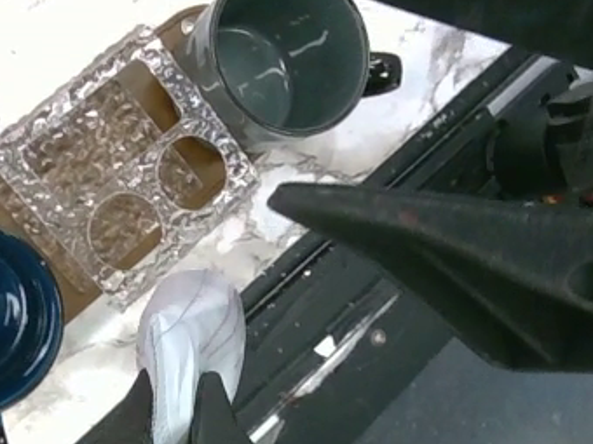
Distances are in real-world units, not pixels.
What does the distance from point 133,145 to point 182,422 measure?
31.4cm

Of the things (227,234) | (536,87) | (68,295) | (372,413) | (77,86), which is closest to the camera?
(77,86)

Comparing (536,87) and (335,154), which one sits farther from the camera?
(536,87)

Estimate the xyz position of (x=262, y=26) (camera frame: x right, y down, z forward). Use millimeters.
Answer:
(-22, -117, 429)

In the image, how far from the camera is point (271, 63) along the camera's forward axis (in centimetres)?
44.2

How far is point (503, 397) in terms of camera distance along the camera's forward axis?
22.24 inches

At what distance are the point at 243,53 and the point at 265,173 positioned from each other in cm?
8.4

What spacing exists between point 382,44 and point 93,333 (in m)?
0.298

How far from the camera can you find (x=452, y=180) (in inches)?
21.65

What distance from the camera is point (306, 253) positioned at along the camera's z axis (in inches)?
19.34

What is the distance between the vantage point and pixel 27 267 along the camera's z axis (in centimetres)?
30.2

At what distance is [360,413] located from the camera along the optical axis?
0.501 meters

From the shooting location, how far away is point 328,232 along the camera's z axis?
0.178 m

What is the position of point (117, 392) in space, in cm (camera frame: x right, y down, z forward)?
(-11.4, 10.9, 42.0)

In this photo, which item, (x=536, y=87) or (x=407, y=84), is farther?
(x=536, y=87)

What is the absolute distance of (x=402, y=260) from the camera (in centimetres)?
17.4

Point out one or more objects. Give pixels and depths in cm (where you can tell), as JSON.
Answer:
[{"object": "white strip", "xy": [189, 329]}, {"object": "clear holder", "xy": [119, 169]}, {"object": "grey cup", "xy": [279, 47], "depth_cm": 44.1}]
